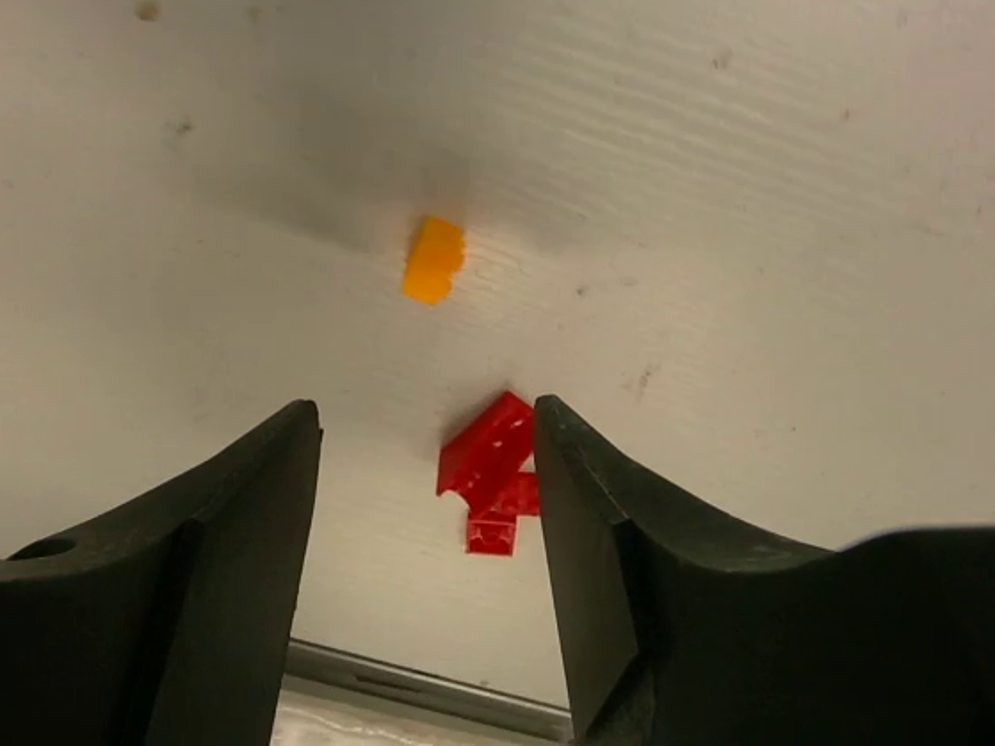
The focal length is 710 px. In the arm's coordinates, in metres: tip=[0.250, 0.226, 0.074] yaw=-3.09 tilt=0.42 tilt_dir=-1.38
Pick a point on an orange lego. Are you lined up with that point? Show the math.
Orange lego: pixel (433, 259)
Where the gripper would land: (442, 315)
Gap right in the image ≈ -0.001 m
Gap up in the image ≈ 0.021 m
Image right, in the arm's axes = (cos(yaw), sin(yaw)) = (cos(-3.09), sin(-3.09)) = (-0.999, -0.052)
Image up, in the arm's axes = (-sin(yaw), cos(yaw)) = (0.052, -0.999)
Move = gap right × image right + gap up × image up = -0.001 × (-0.999, -0.052) + 0.021 × (0.052, -0.999) = (0.002, -0.021) m
New position = tip + move = (0.250, 0.226) + (0.002, -0.021) = (0.252, 0.205) m
Distance to move = √(0.002² + (-0.021)²) = 0.021 m
Lined up (within 0.02 m)? 0.021 ≥ 0.02, so no
